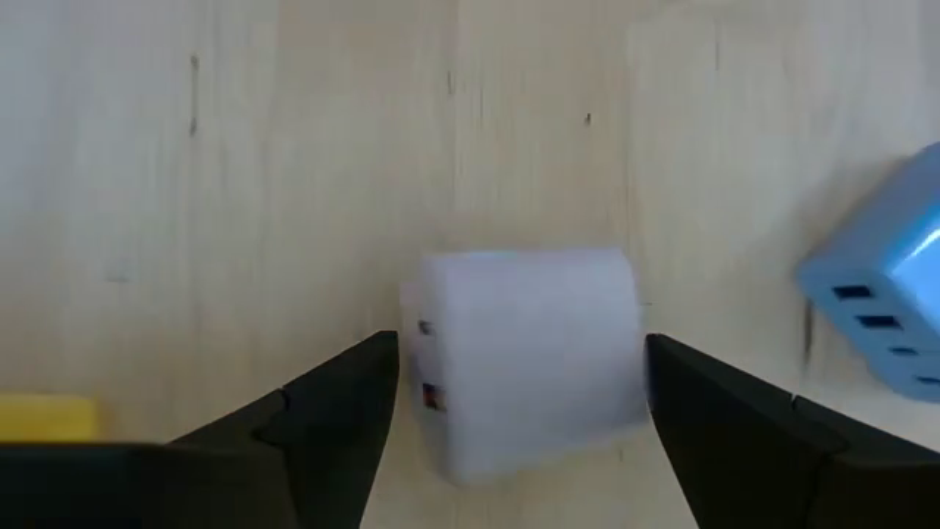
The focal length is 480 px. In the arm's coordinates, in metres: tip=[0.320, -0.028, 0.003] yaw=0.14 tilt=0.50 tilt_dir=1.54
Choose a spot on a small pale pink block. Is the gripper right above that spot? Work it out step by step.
Small pale pink block: at (526, 357)
Where the gripper would land: (518, 352)
Error right in the image ≈ -0.001 m
Error up in the image ≈ 0.000 m
Image right, in the arm's axes = (cos(yaw), sin(yaw)) = (cos(0.14), sin(0.14)) = (0.990, 0.140)
Image up, in the arm's axes = (-sin(yaw), cos(yaw)) = (-0.140, 0.990)
Move = error right * image right + error up * image up = -0.001 * (0.990, 0.140) + 0.000 * (-0.140, 0.990) = (-0.001, 0.000) m
Goal = tip + move = (0.320, -0.028) + (-0.001, 0.000) = (0.319, -0.028) m
Length of the move = sqrt((-0.001)^2 + 0.000^2) = 0.001 m
Lined up (within 0.02 m)? 0.001 < 0.02, so yes
